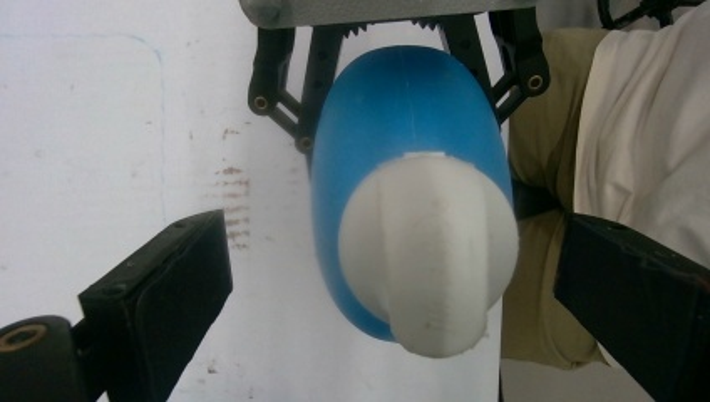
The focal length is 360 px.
1. Compute the depth difference, the spot at pixel (526, 215) minus the spot at pixel (282, 180). Answer in mm. Roughly is fine.
approx. 166 millimeters
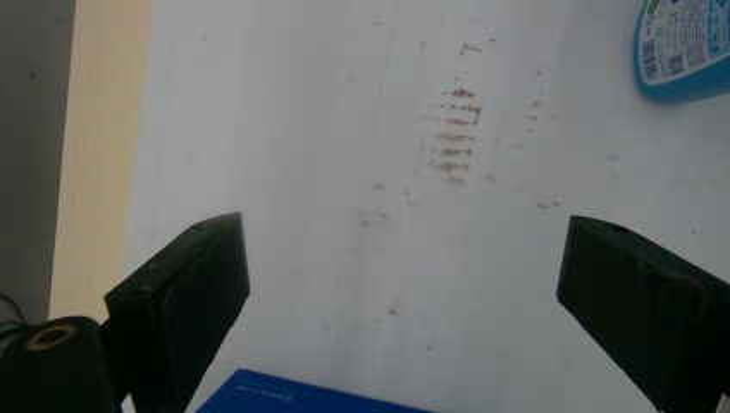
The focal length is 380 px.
2. Compute the depth difference, the spot at pixel (252, 365) minus the spot at pixel (636, 212). Answer in mm. Roughly is fine.
approx. 52 millimeters
